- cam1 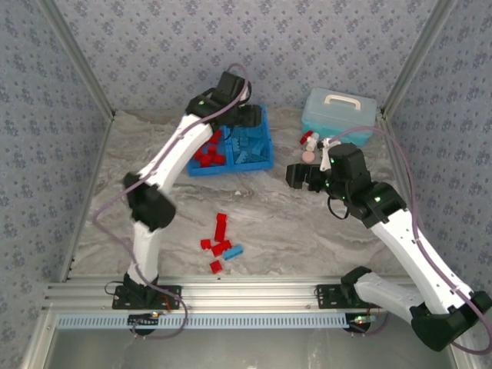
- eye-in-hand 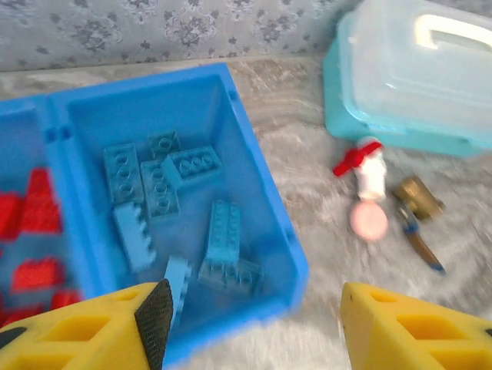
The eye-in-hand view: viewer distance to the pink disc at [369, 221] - 37.7 cm.
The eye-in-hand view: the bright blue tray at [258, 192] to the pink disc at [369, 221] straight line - 18.1 cm.
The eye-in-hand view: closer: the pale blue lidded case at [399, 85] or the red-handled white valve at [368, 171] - The pale blue lidded case.
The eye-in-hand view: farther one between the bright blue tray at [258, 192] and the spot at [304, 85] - The spot at [304, 85].
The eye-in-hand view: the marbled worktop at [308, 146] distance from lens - 41.1 cm.
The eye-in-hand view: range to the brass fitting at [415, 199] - 39.2 cm.
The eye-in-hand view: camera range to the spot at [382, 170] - 38.3 cm.
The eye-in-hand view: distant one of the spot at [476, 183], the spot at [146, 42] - The spot at [476, 183].
